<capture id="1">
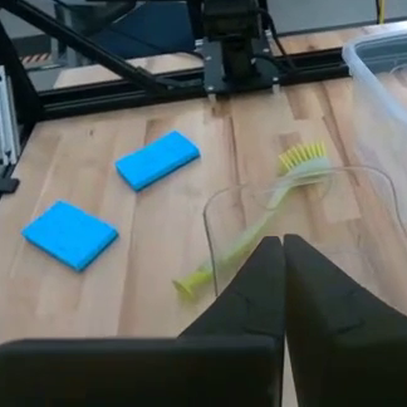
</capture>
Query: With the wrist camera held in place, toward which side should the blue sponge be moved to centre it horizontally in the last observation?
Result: right
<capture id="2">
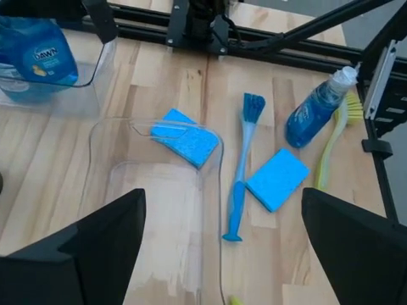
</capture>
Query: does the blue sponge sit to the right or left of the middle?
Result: right
